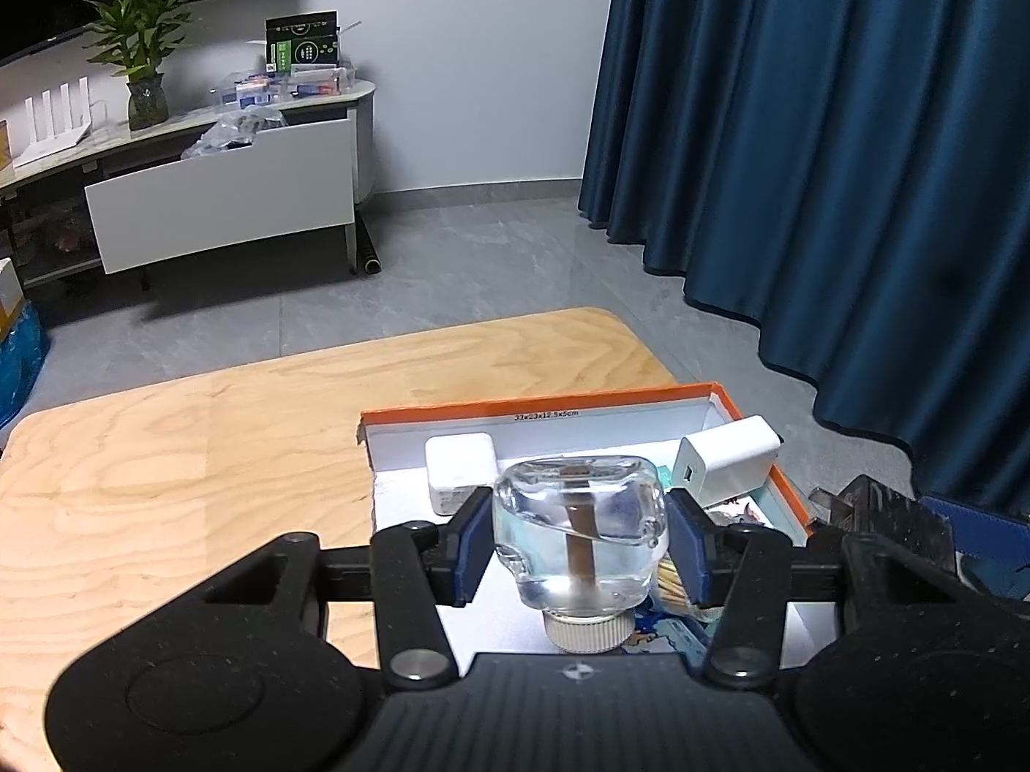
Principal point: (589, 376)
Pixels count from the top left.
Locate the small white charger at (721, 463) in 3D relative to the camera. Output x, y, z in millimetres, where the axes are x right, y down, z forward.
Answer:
(70, 41, 268)
